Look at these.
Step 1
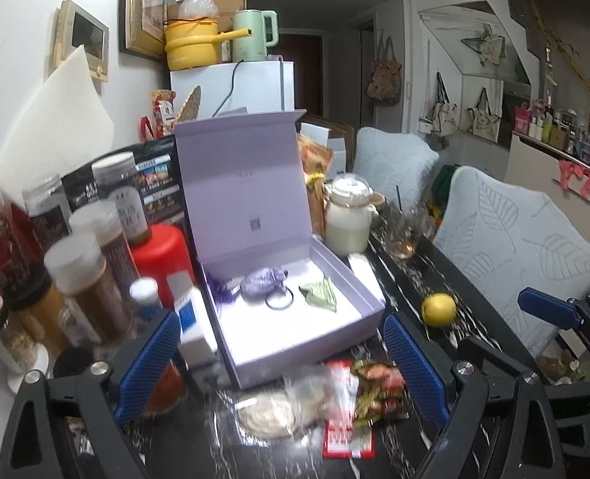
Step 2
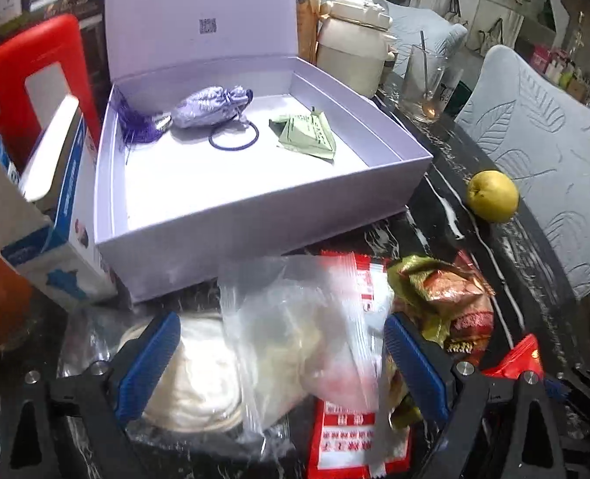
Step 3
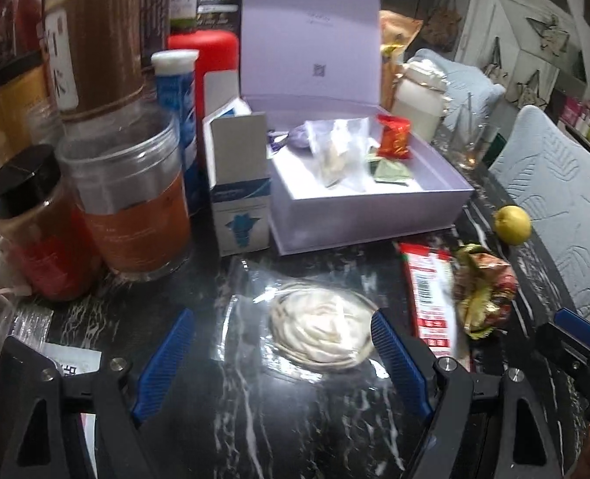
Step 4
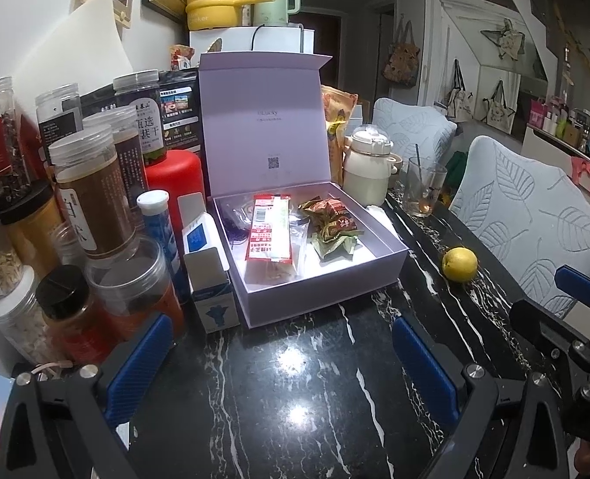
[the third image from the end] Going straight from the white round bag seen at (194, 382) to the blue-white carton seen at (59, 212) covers four inches.
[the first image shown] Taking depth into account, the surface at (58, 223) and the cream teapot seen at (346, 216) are eighteen inches apart.
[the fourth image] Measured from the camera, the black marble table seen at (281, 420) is eight inches away.
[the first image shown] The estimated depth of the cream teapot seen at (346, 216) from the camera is twenty inches.
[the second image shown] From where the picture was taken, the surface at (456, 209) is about nine inches away.
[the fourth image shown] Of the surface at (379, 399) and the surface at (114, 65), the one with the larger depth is the surface at (114, 65).
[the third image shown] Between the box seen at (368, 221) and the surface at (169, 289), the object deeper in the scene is the box seen at (368, 221).
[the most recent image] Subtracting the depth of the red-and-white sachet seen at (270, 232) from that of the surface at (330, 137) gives five inches.
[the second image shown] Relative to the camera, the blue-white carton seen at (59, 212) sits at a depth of three inches.
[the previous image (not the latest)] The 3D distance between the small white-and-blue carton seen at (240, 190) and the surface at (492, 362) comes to ten inches.
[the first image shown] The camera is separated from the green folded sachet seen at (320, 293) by seventeen inches.
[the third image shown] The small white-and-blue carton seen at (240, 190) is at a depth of seven inches.
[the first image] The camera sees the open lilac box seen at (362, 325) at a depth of fourteen inches.
